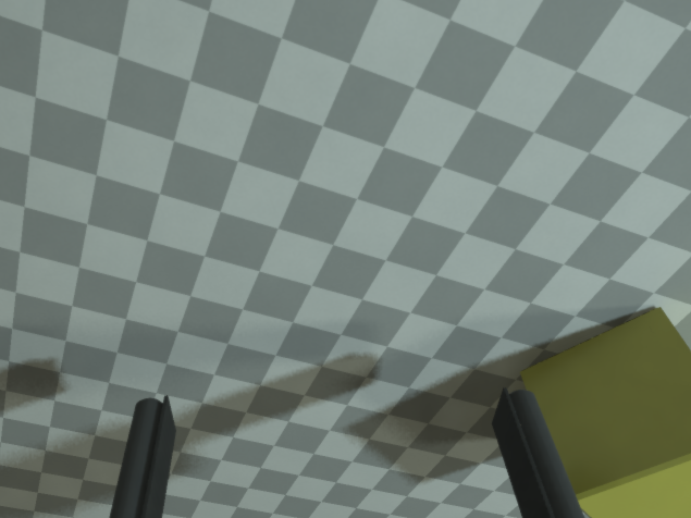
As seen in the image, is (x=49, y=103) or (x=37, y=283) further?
(x=37, y=283)

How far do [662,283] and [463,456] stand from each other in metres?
0.088

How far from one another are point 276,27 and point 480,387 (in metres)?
0.124

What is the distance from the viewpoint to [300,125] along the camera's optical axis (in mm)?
125

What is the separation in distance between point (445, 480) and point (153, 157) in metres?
0.158

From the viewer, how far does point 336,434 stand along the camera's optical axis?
0.197 metres

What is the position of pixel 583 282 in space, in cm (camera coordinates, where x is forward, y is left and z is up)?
(16.0, -6.2, -0.6)

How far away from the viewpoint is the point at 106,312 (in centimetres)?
15.5

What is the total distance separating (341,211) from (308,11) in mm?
46

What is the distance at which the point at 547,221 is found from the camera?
5.76 inches

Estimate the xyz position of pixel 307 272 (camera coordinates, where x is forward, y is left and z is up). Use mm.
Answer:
(151, 10, -3)

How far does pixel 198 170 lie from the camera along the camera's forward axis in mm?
130

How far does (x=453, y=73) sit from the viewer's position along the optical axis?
0.121m

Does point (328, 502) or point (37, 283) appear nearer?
point (37, 283)

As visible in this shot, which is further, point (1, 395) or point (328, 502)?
point (328, 502)

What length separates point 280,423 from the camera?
191mm

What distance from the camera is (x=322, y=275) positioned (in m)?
0.152

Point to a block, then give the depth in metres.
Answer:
(645,428), 0.149 metres
